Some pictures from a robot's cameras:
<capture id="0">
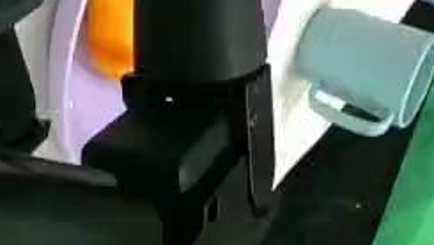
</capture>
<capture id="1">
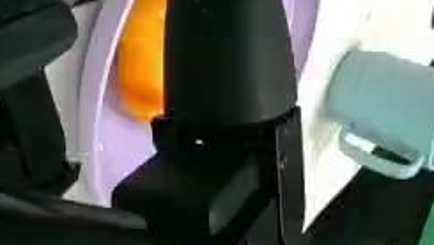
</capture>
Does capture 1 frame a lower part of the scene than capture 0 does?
No
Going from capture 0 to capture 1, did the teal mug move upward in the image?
No
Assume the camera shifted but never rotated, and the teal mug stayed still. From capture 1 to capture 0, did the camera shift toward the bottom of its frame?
Yes
